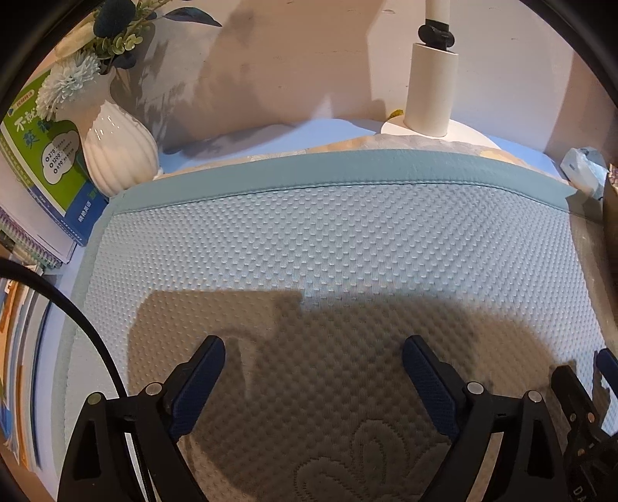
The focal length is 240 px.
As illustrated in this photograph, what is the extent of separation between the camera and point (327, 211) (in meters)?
0.16

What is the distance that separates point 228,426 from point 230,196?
0.544 feet

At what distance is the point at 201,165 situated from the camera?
8.79 inches

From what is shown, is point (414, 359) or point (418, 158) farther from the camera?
point (418, 158)

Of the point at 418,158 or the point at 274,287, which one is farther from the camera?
the point at 418,158

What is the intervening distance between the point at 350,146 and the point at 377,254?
12.2cm

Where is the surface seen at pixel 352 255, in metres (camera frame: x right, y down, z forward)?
(0.025, -0.009, 0.140)

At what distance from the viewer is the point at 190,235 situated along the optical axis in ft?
0.55

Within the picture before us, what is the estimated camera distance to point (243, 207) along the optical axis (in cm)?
17.3

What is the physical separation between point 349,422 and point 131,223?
0.810 ft

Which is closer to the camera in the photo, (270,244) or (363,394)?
(363,394)

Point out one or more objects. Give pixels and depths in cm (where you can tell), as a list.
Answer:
- vase (116, 150)
- mat (328, 247): 14.6 cm

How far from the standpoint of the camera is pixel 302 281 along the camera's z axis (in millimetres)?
137

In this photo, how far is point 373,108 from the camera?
9.52 inches

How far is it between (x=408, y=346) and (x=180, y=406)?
0.325ft

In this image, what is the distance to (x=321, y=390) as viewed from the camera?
10.6 cm

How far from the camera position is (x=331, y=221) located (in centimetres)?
15.5

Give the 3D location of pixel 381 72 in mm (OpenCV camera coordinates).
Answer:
(83, -232, 195)
